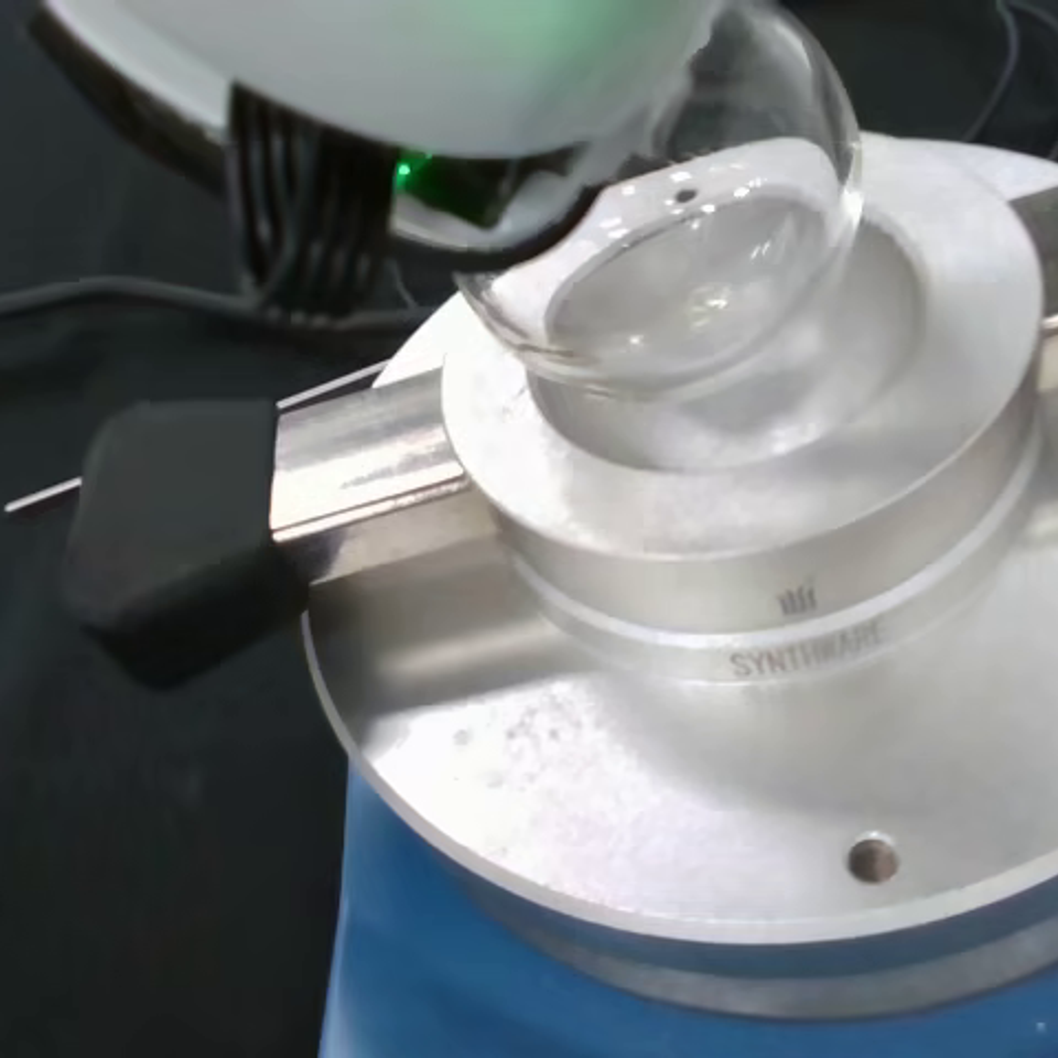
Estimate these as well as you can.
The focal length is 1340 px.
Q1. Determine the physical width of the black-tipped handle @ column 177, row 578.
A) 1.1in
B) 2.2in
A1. A

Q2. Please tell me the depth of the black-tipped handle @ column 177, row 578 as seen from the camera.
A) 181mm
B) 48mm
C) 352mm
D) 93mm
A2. A

